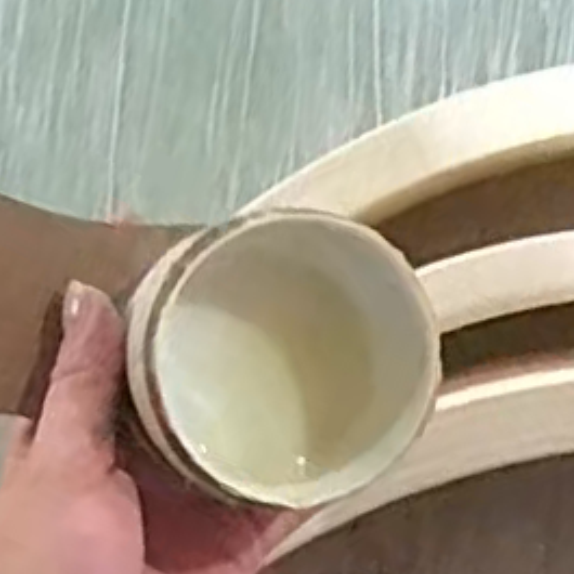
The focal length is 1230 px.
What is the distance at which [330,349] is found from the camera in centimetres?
36.6

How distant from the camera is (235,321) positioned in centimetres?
35.4

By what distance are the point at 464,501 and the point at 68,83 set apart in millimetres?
258

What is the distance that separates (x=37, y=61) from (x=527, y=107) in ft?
0.79

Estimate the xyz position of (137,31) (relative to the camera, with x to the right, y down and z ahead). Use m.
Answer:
(-0.068, -0.118, 0.572)

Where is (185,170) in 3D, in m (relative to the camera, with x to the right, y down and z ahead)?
(-0.044, -0.051, 0.544)

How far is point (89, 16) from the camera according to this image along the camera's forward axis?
576 mm

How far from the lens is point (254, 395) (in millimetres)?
361

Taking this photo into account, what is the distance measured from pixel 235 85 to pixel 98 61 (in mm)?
64

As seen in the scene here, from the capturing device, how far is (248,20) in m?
0.57

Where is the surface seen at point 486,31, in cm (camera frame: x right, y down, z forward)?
(9.1, -11.7, 55.4)

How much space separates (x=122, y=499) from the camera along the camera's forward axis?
0.33m

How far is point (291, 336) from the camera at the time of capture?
1.191 ft

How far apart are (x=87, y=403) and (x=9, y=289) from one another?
4.1 centimetres

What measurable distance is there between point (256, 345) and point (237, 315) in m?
0.01

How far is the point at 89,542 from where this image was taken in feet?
1.05

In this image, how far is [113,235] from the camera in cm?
36.2
